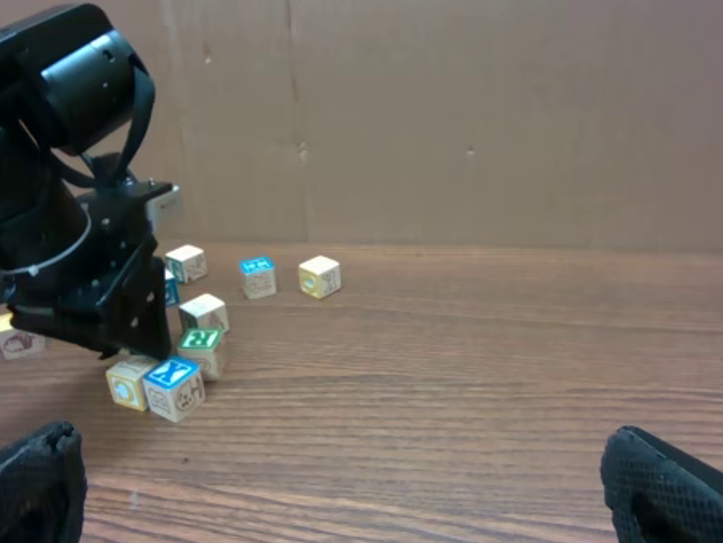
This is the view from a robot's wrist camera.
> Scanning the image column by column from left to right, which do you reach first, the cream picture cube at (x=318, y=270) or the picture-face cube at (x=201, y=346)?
the picture-face cube
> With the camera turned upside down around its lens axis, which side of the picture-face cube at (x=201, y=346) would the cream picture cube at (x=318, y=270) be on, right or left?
left
